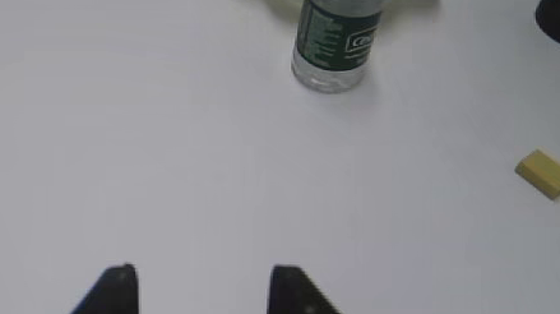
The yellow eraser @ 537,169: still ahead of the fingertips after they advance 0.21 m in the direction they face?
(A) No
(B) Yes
B
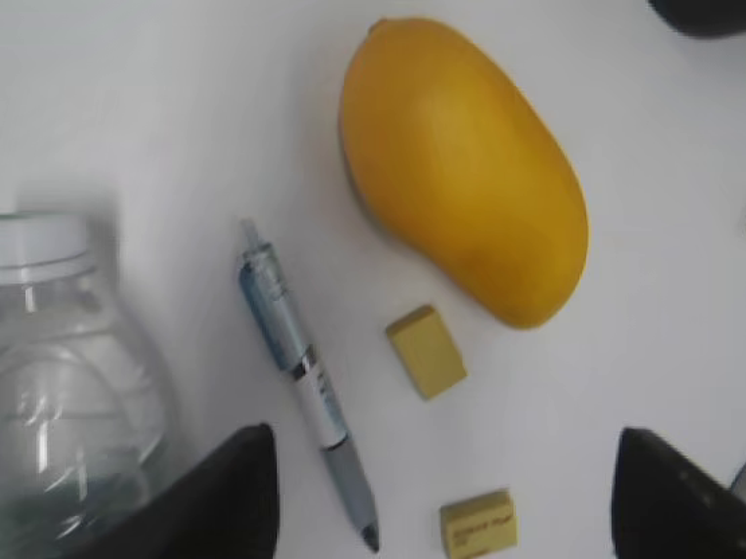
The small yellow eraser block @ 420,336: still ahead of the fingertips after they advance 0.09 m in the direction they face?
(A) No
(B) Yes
B
